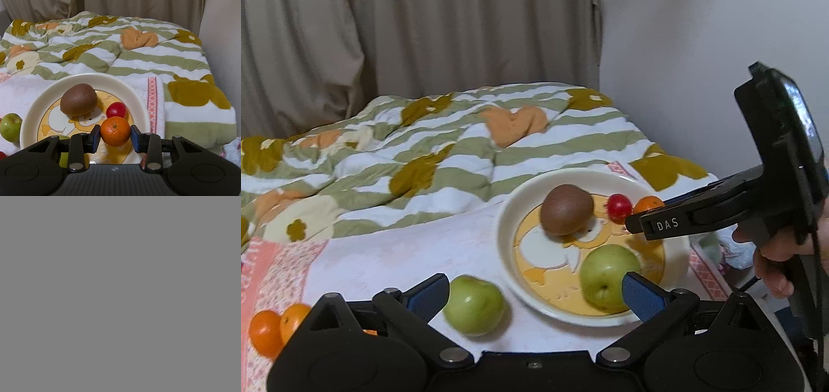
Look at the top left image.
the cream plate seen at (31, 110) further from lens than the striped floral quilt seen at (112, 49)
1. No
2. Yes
1
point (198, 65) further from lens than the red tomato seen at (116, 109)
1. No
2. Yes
2
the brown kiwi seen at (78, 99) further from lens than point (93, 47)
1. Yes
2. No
2
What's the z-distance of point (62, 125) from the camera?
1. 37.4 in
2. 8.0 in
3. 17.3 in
2
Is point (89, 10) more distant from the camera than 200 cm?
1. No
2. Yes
1
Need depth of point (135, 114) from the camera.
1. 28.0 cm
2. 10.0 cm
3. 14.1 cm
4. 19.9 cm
4
